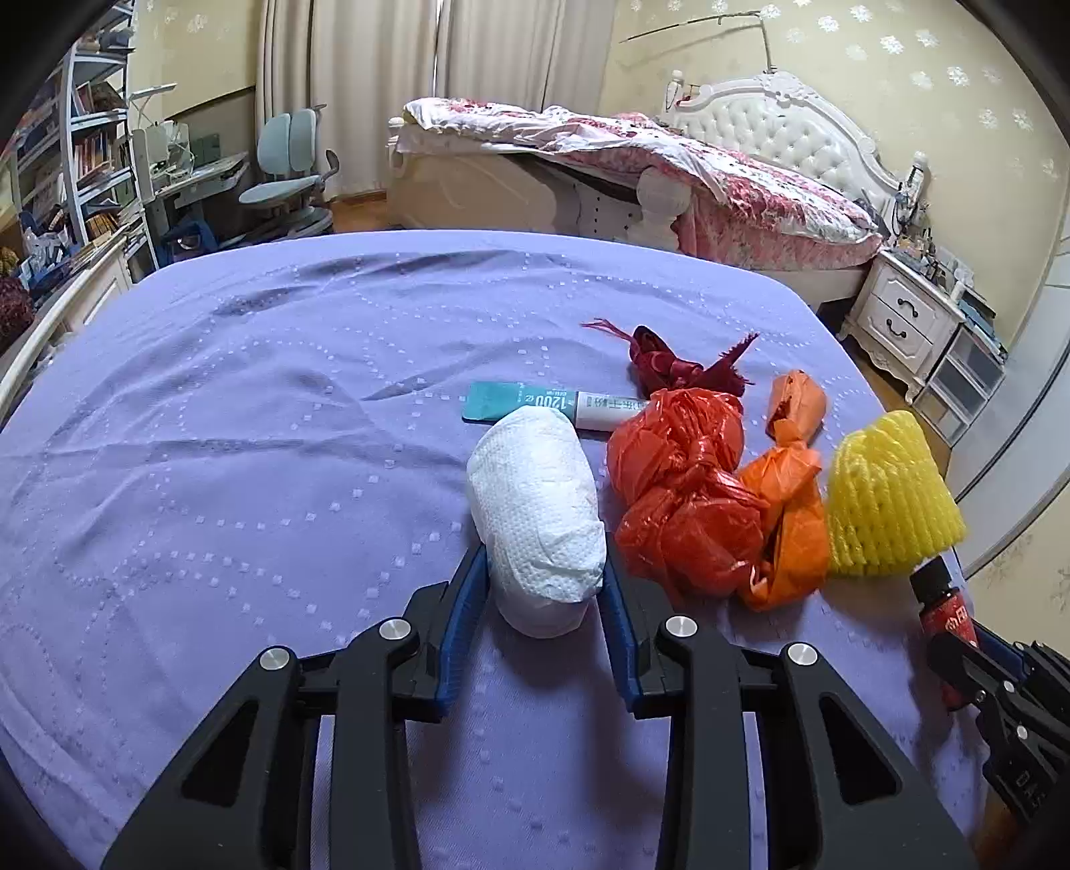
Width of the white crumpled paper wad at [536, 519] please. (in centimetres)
approximately 3.4 cm

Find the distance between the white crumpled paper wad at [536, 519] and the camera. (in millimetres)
approximately 105 mm

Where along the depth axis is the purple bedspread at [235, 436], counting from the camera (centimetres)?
approximately 15.5 cm

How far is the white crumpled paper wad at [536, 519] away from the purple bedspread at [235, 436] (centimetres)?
approximately 15.2 cm

